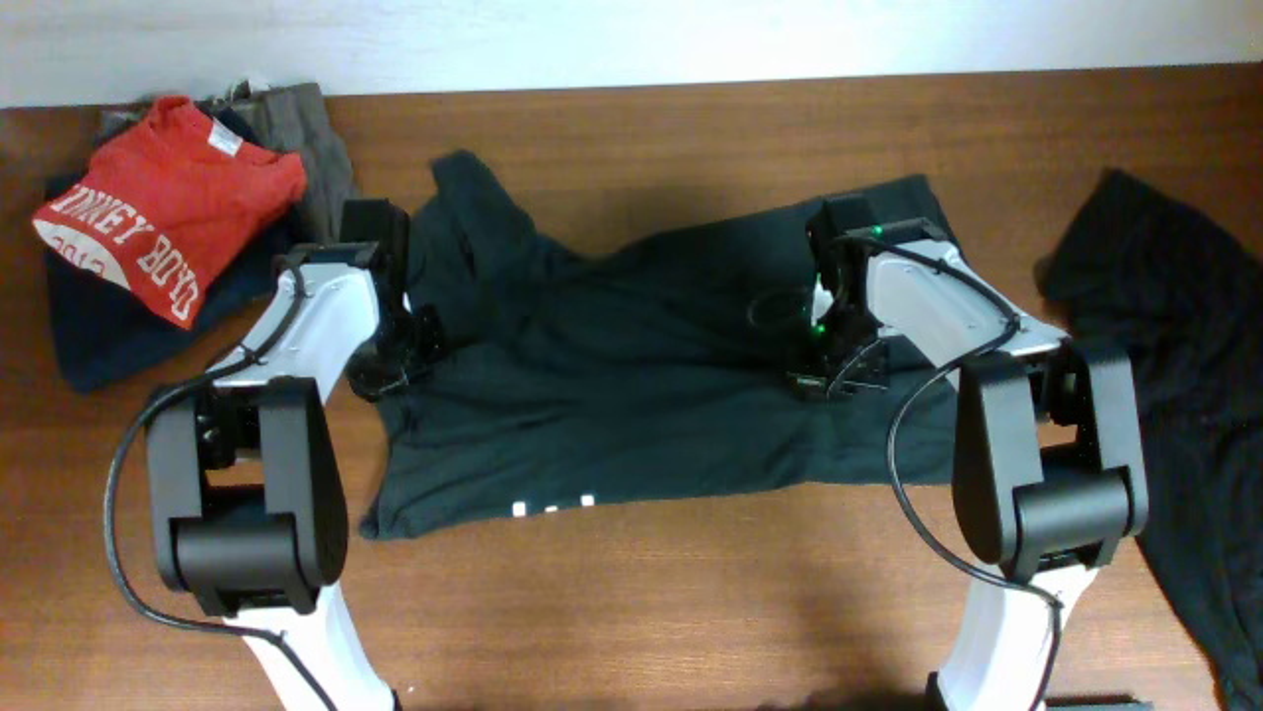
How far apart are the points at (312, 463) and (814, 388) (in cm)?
50.3
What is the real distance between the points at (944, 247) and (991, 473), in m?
0.218
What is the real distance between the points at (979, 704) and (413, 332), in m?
0.555
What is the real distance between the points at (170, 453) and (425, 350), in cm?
37.4
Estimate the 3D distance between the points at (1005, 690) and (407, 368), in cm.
56.8
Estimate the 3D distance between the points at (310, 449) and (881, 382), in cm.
54.7
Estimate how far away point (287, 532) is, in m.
0.508
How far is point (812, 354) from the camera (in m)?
0.859
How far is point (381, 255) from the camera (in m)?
0.717
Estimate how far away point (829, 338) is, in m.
0.820
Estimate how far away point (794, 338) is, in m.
0.869
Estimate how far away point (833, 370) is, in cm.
84.4
